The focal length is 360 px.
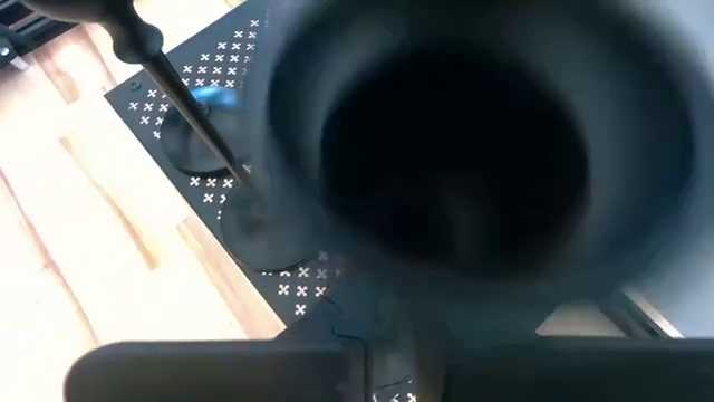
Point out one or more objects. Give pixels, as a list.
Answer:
- dark round top cup (447,145)

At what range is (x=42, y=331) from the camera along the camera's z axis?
1.129 feet

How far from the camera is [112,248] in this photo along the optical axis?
0.37 m

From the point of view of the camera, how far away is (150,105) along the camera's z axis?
0.26 meters

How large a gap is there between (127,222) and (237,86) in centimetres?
21.5

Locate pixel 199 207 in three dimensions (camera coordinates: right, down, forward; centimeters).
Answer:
(-10.2, 0.3, 23.8)

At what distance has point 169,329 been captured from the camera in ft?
1.13

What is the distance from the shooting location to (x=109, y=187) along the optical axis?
1.270 ft

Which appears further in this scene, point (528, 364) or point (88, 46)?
point (88, 46)

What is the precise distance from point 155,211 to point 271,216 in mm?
213

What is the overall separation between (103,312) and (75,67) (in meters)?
0.30

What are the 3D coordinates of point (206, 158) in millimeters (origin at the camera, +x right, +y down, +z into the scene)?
(-100, -30, 245)

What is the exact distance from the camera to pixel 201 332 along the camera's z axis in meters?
0.34

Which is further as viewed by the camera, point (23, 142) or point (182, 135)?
point (23, 142)

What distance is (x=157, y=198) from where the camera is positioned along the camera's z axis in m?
0.38

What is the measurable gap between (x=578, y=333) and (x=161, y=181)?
450 mm

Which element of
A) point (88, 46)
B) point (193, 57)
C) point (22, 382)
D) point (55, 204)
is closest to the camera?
point (193, 57)

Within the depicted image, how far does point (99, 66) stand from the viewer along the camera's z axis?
17.01 inches
